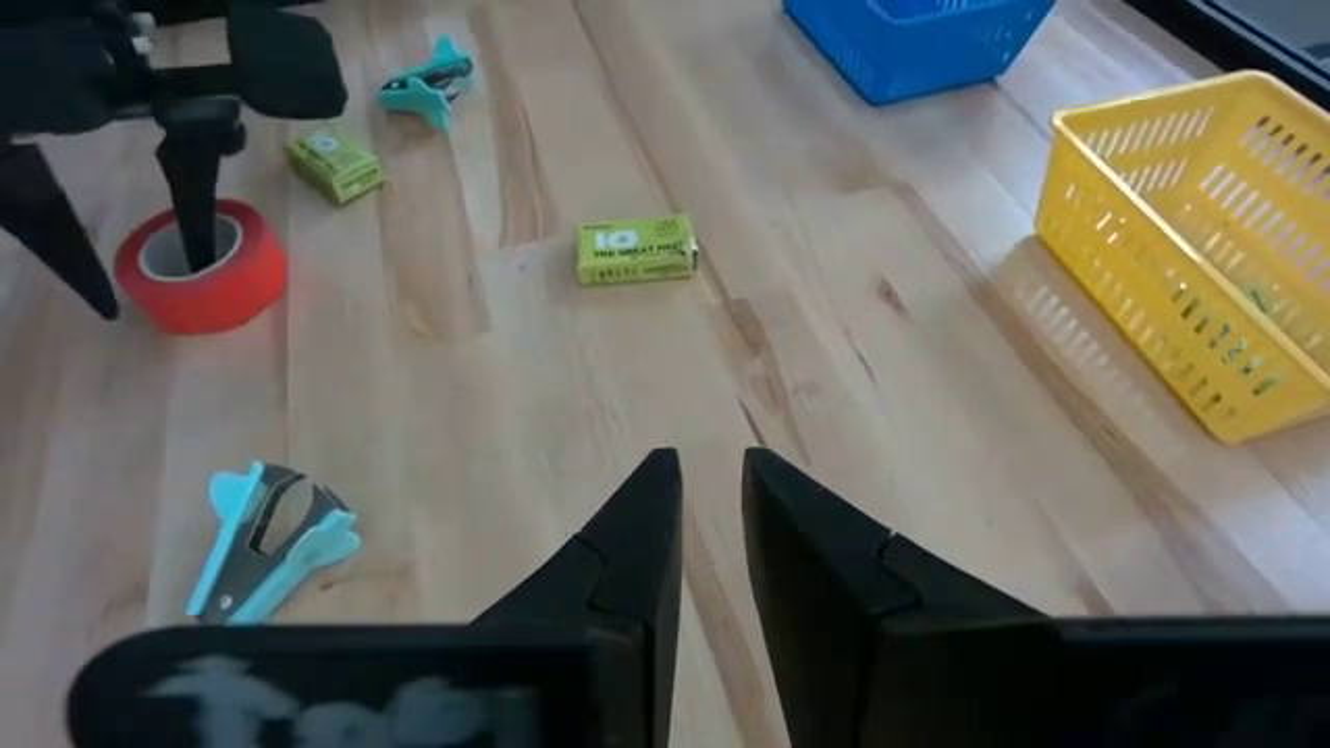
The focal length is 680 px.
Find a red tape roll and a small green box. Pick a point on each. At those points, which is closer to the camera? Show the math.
Red tape roll: pixel (204, 302), depth ≈ 28.3 cm
Small green box: pixel (335, 163), depth ≈ 33.8 cm
Comparison: 28.3 < 33.8
Closer: red tape roll
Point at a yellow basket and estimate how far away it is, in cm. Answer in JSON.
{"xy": [1185, 204], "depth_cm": 32.8}
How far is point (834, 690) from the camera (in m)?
0.07
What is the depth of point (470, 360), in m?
0.28
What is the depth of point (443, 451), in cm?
25.9
